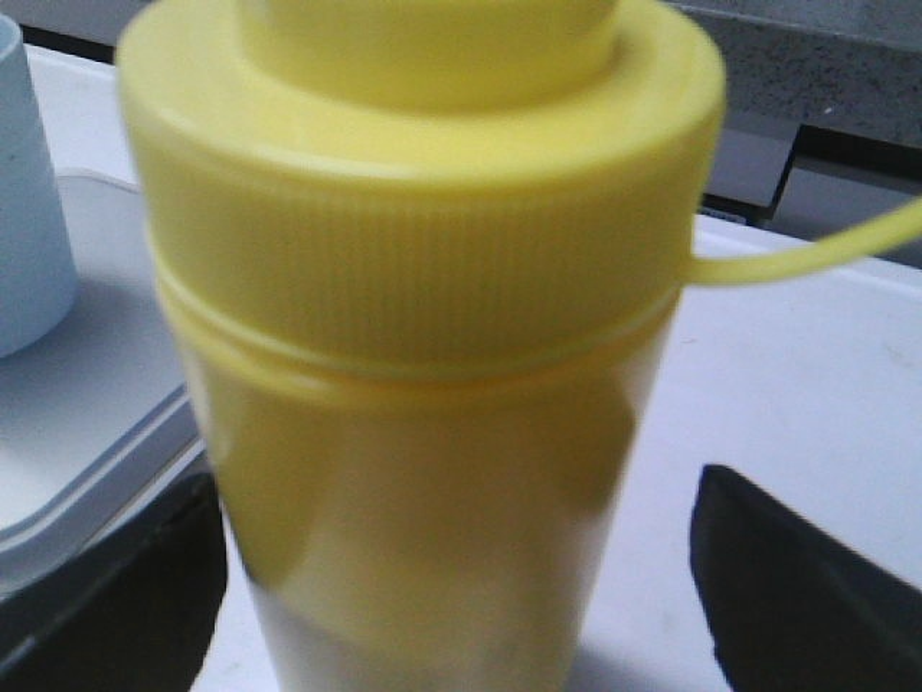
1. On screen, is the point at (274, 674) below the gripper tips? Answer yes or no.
yes
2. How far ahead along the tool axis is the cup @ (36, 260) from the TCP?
9.9 centimetres
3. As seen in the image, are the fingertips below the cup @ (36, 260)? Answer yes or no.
yes
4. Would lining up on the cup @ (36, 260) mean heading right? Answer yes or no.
no
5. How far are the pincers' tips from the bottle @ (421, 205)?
7.2 centimetres
